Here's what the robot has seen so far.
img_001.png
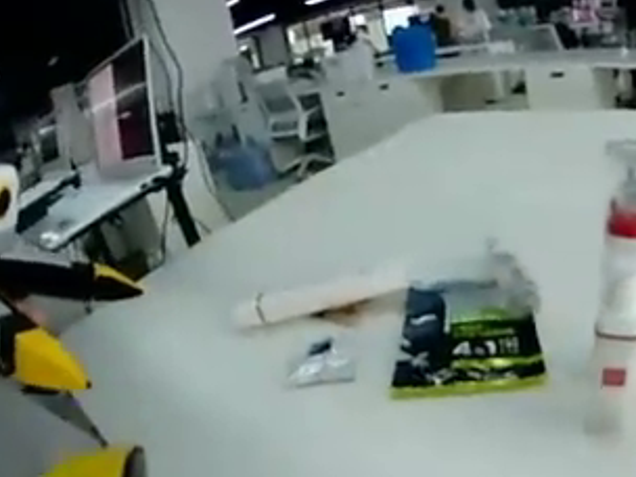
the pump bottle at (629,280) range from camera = 19.2 centimeters
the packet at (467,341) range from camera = 32.9 centimeters
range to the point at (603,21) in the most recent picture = 352.7 centimeters
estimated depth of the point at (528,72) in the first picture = 209.0 centimeters
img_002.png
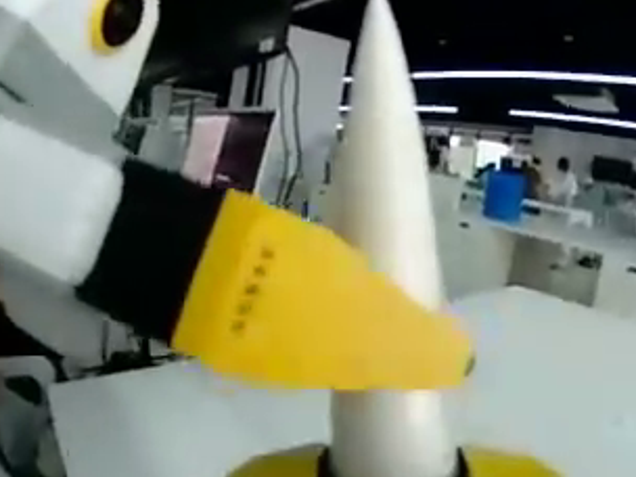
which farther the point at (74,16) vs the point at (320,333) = the point at (74,16)
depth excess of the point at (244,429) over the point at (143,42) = 32.7 centimeters
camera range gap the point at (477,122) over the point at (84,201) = 564.8 centimeters
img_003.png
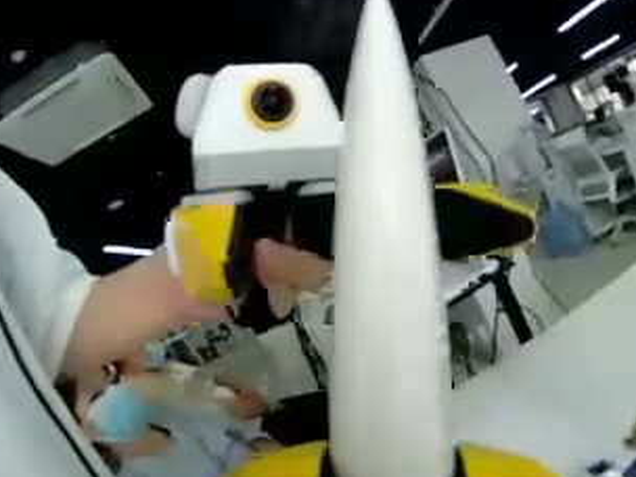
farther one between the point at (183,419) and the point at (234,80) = the point at (183,419)
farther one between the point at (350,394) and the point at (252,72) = the point at (252,72)
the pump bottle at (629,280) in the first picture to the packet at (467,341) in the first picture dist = 15.8 centimeters
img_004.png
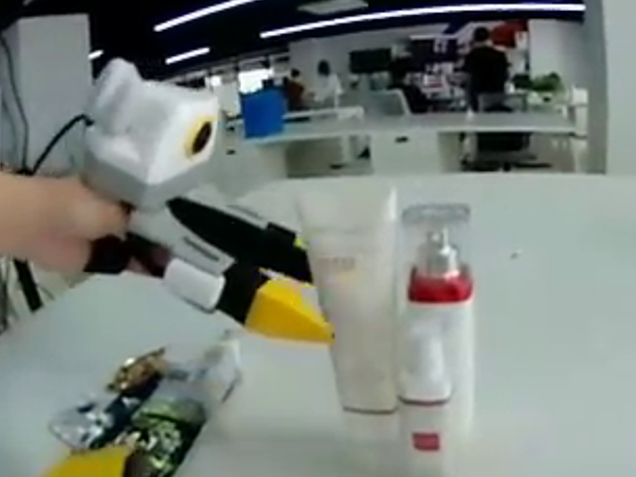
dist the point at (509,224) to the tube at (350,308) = 52.3 centimeters
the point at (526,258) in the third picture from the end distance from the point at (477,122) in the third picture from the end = 326.8 centimeters
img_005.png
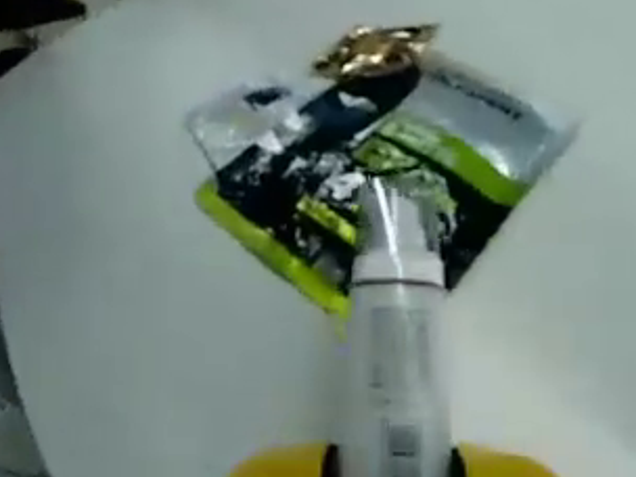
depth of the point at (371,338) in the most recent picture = 11.1 centimeters
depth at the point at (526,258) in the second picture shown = 305.6 centimeters
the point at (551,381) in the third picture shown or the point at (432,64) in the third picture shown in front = the point at (551,381) in the third picture shown
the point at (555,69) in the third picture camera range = 506.7 centimeters
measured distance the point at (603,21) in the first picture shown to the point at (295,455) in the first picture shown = 506.4 centimeters
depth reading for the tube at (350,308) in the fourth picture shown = 25.7 centimeters
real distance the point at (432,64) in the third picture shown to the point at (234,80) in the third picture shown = 495.4 centimeters
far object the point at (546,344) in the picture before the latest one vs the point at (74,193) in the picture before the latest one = the point at (546,344) in the picture before the latest one
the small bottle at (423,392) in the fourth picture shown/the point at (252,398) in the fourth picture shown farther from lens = the point at (252,398) in the fourth picture shown
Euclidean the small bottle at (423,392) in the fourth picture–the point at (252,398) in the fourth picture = 19.9 centimeters
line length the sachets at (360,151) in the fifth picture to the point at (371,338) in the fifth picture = 10.3 centimeters
